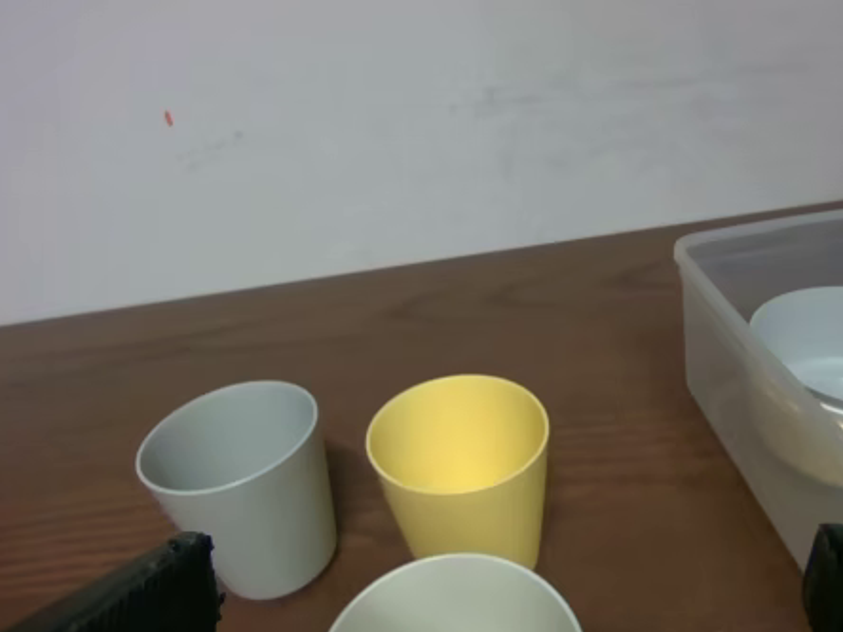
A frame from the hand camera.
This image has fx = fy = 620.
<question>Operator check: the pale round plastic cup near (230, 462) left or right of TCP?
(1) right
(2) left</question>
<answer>(2) left</answer>
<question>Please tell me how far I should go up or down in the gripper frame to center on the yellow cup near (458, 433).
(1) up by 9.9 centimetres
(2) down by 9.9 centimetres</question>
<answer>(2) down by 9.9 centimetres</answer>
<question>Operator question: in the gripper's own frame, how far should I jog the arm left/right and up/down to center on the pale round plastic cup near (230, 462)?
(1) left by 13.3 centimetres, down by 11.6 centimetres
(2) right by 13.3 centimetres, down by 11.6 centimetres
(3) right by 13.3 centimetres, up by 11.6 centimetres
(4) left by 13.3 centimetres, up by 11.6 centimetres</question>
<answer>(1) left by 13.3 centimetres, down by 11.6 centimetres</answer>
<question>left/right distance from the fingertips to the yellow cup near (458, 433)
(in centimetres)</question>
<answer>Left by 1.9 centimetres</answer>
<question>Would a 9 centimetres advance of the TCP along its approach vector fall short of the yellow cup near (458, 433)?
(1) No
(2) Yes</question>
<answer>(2) Yes</answer>
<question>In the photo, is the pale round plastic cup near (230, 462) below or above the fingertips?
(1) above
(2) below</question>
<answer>(1) above</answer>
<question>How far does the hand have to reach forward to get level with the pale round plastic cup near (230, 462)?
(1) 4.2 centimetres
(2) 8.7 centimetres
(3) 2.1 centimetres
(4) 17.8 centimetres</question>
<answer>(4) 17.8 centimetres</answer>
